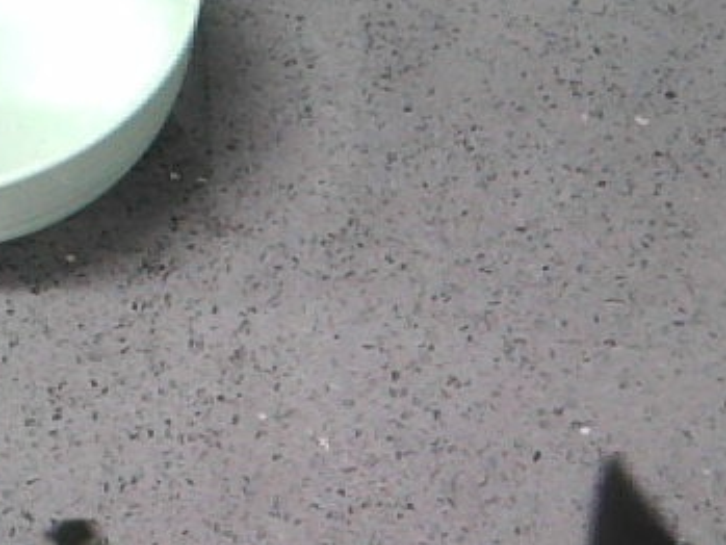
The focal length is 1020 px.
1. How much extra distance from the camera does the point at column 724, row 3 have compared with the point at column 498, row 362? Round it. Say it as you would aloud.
eight centimetres
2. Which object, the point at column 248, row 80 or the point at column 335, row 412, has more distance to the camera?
the point at column 248, row 80
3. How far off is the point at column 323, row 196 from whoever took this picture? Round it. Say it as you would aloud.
twenty-nine centimetres
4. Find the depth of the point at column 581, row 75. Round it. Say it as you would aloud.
thirty-two centimetres
